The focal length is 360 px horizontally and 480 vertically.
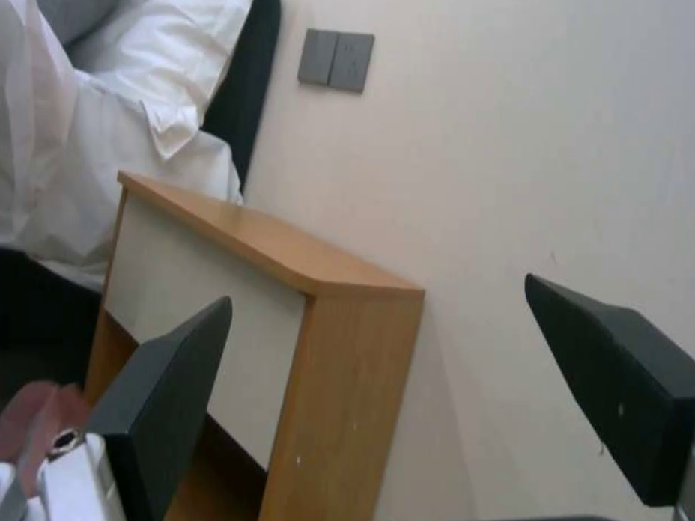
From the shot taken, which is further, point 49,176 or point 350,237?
point 350,237

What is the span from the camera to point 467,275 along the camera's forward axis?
0.60 metres

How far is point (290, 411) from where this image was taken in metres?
0.38

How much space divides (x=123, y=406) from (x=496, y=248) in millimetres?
579

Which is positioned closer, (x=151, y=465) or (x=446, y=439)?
(x=151, y=465)

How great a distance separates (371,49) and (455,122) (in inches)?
8.44

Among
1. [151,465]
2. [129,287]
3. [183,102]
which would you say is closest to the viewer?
[151,465]

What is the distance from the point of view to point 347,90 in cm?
74.4

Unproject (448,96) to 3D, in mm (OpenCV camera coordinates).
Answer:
(178, -216, 635)

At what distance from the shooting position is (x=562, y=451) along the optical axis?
51.6cm

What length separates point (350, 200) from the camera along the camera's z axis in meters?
0.73

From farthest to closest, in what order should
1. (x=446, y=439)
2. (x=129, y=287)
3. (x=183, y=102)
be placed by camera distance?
(x=183, y=102), (x=446, y=439), (x=129, y=287)

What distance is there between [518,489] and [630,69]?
0.48 metres

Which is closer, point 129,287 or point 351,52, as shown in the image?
point 129,287

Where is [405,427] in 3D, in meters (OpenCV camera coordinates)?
(0.103, 0.222, 0.643)

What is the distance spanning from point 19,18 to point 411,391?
621 millimetres

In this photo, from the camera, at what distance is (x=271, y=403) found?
0.38 meters

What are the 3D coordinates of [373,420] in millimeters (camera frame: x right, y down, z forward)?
(40, 185, 561)

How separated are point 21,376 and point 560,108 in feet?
2.96

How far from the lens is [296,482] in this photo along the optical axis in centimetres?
41.1

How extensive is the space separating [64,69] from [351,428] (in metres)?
0.52

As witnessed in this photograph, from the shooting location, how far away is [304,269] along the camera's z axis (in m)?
0.38

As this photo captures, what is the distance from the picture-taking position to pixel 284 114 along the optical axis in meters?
0.83
